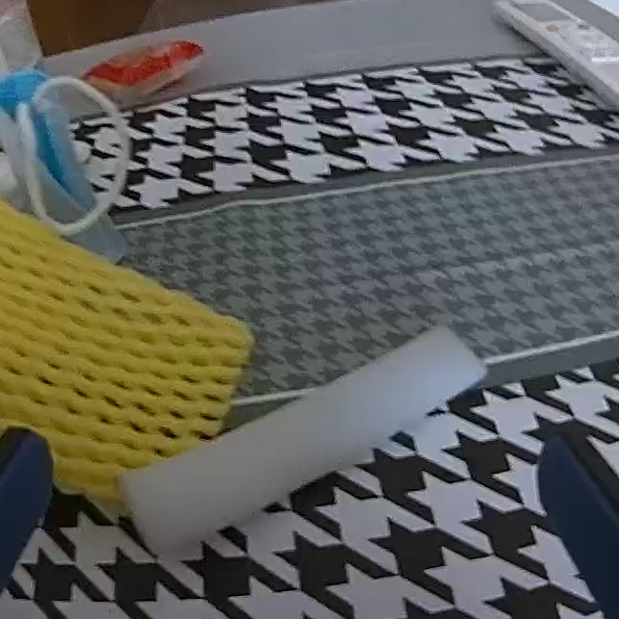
Going by the picture alone, is the remote located at (x=591, y=58) up or down from the white foam stick located at (x=303, y=437)? One word. -> Up.
The remote located at (x=591, y=58) is fixed in place; which horizontal direction should the white foam stick located at (x=303, y=437) be shifted to reach it? -> Right.
would the white foam stick located at (x=303, y=437) travel farther from the camera or closer to it on its way to the remote located at (x=591, y=58)? -> Farther.
The gripper's maximum opening is 1.6 in. Is the white foam stick located at (x=303, y=437) narrow enough to go between the fingers? Answer yes or no. -> Yes.
